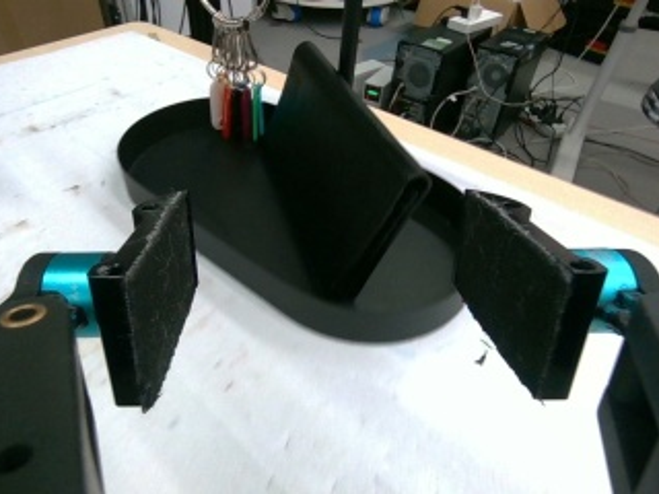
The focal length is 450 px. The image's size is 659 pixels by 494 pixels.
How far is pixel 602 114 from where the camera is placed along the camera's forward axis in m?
1.956

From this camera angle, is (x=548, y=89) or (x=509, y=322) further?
(x=548, y=89)

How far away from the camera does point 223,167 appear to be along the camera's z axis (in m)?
0.374

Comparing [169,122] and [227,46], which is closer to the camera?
[227,46]

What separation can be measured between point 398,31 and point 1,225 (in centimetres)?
283.7

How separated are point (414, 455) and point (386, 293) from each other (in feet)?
0.323

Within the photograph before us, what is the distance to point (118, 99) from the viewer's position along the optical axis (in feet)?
1.502

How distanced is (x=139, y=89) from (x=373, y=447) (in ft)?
1.461

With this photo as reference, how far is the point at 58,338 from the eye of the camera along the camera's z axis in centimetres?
6.0

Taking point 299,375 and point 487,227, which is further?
point 299,375

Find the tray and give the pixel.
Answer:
(388, 309)

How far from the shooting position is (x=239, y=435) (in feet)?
0.693

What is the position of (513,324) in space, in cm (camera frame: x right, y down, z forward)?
(3.6, 1.5, 9.1)

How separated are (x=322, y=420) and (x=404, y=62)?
1.534 m

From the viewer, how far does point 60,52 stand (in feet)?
1.802

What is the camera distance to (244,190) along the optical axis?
352mm

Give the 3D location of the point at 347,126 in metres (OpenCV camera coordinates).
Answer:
(0.010, -0.073, 0.273)

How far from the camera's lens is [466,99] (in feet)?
5.400
